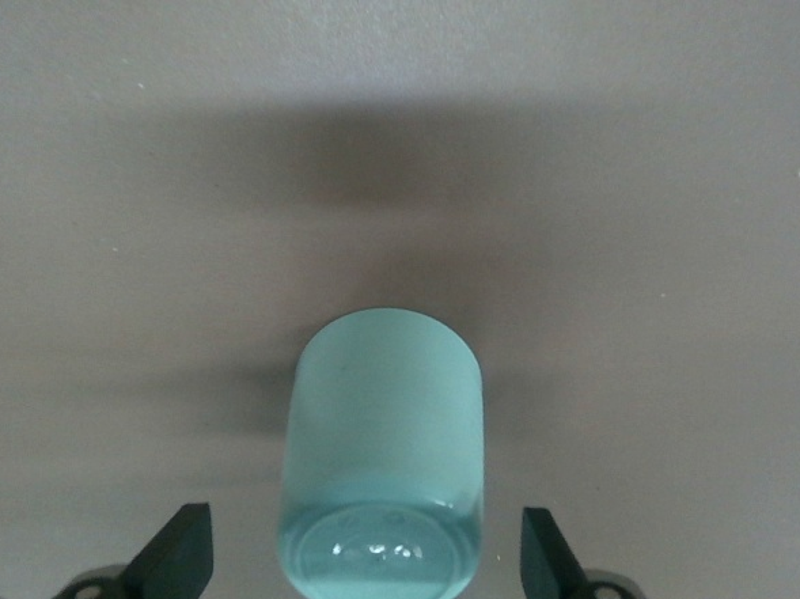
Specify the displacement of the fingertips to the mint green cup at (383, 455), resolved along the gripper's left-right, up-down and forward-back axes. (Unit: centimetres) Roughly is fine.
right 0 cm, up 3 cm, back 2 cm
